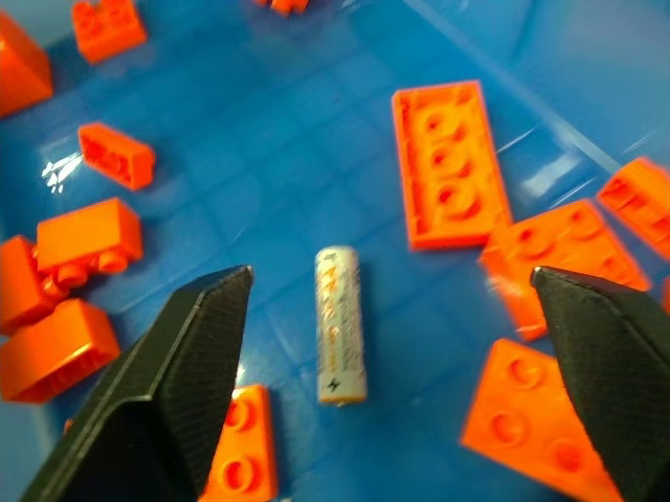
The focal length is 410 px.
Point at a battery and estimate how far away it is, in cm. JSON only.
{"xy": [339, 325], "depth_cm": 12.6}
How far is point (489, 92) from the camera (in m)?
0.164
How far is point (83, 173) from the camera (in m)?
0.177
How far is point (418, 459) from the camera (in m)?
0.114
